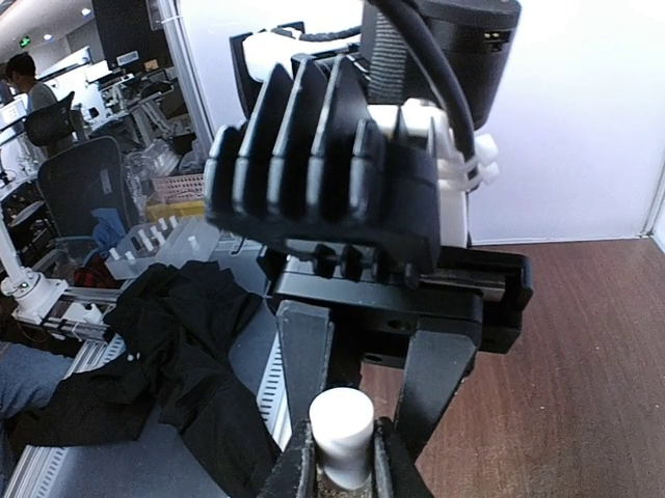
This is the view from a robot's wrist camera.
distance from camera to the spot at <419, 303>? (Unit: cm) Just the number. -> 10.5
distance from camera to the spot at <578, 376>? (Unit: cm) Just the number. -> 42.0
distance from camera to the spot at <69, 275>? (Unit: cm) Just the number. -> 108.8
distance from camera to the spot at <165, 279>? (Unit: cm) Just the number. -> 68.0
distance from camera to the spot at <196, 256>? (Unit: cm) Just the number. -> 75.4
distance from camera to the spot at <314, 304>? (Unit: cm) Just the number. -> 11.5
